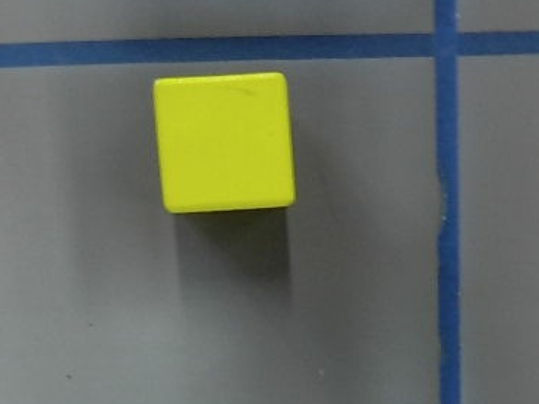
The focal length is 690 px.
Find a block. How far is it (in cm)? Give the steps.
Pixel: (221, 125)
Edge pixels: (220, 75), (228, 209)
Size in pixels = √((228 - 220)² + (209 - 75)²) = 134 px
Physical size ≈ 4.9 cm
Distance = focal length × physical size / size in pixels = 690 × 4.9 / 134 = 25.2 cm
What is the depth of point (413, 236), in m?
0.32
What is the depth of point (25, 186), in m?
0.31
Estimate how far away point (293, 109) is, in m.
0.30
